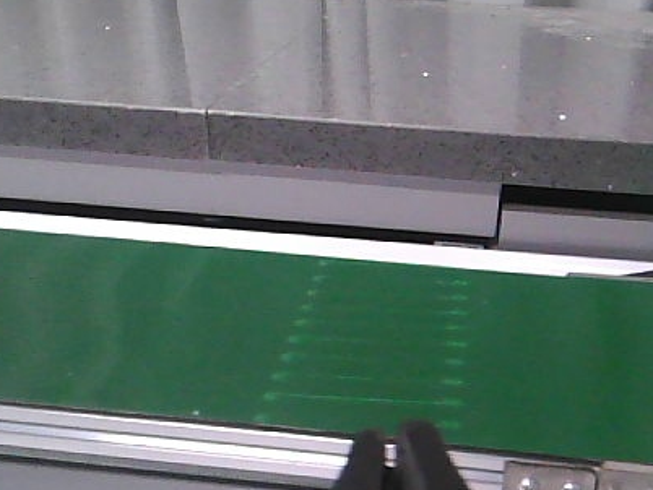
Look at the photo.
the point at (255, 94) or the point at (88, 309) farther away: point at (255, 94)
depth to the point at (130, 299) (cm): 40.1
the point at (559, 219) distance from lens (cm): 60.2
